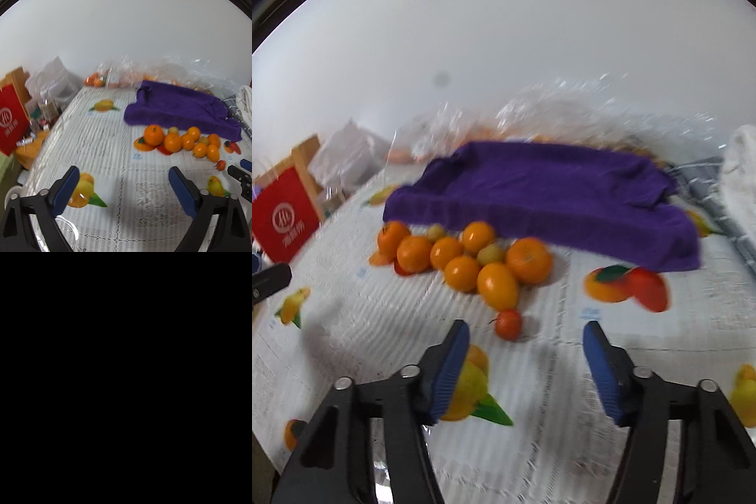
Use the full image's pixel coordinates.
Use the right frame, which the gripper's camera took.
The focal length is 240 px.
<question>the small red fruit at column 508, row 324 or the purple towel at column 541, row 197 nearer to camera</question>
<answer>The small red fruit.</answer>
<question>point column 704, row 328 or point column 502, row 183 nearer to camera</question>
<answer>Point column 704, row 328.</answer>
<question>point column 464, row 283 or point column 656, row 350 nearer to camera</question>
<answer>Point column 656, row 350.</answer>
